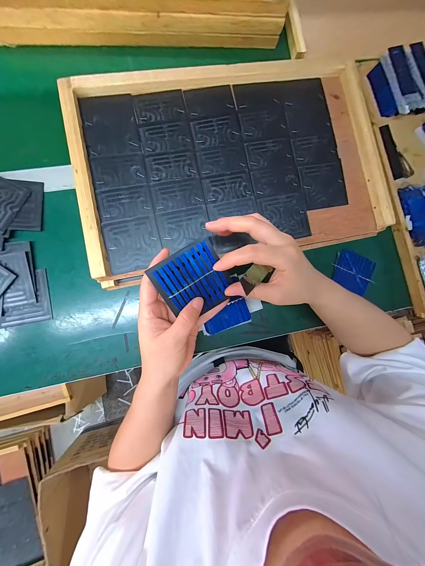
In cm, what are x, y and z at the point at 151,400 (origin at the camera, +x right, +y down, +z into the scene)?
(-7.3, 14.2, 24.9)

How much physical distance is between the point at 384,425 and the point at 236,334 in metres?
0.20

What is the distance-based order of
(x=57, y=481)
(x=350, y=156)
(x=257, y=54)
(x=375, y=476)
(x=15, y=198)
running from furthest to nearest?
(x=57, y=481)
(x=257, y=54)
(x=350, y=156)
(x=15, y=198)
(x=375, y=476)

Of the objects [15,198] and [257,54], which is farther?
[257,54]

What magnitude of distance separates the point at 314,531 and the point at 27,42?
734 mm

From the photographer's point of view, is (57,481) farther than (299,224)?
Yes

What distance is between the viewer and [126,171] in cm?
31.6

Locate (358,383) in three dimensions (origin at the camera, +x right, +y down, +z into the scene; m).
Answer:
(0.222, 0.153, 0.314)

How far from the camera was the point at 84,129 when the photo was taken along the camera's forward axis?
1.034ft

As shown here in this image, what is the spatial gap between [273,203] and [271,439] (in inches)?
12.97

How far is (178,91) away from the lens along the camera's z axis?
33.3 centimetres

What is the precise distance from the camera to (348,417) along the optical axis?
0.771 ft

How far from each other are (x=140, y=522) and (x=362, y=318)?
362 mm

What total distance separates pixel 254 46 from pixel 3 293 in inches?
23.73

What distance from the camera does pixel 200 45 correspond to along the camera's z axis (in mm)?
381

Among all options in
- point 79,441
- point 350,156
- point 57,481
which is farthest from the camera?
point 79,441

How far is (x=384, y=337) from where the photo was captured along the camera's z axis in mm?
296

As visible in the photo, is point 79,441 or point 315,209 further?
point 79,441

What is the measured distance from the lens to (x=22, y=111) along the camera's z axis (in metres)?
0.34

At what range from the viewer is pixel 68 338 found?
320mm

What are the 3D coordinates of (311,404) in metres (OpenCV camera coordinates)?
(0.121, 0.150, 0.254)

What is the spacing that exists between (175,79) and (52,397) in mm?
988

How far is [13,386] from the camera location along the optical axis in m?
0.31
